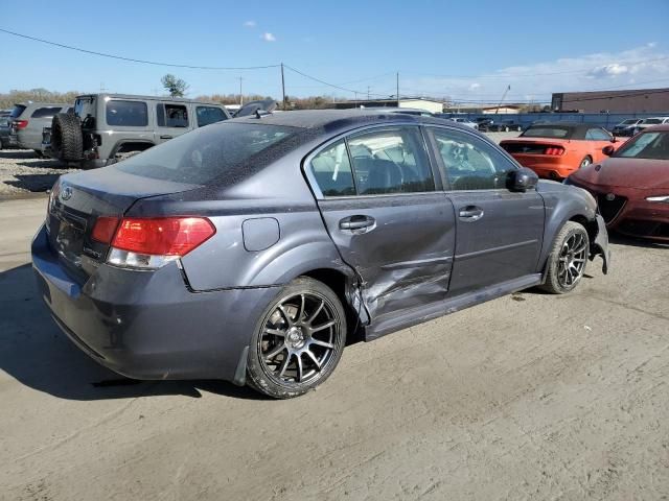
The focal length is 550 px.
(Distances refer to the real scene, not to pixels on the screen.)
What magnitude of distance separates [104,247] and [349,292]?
1387 mm

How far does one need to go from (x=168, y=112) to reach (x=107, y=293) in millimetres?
9913

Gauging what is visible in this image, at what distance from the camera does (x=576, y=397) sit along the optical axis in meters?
3.21

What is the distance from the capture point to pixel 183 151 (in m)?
3.59

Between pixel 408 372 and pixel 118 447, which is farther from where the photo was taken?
pixel 408 372

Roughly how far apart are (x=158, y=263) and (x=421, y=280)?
5.78 ft

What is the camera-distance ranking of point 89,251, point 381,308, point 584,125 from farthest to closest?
point 584,125
point 381,308
point 89,251

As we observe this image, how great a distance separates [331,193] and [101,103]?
9297 mm

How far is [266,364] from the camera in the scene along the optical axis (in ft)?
9.84

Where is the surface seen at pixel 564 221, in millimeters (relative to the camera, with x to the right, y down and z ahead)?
(1996, -249, 4762)

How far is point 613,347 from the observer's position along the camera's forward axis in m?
3.91

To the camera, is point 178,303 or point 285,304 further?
point 285,304

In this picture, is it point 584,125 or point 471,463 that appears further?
point 584,125

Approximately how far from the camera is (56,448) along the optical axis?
2648 millimetres

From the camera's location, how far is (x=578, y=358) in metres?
3.72

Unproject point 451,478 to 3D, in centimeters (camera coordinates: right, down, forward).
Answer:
(53, 103, 248)

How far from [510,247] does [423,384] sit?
147 centimetres

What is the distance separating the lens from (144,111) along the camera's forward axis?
11.4 metres

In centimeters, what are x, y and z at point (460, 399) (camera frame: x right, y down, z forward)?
(73, 86, 317)

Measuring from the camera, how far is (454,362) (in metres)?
3.63

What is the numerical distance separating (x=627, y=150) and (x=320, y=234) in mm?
6715

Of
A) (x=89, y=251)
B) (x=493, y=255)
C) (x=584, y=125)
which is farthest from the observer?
(x=584, y=125)

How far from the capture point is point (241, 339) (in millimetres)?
2812
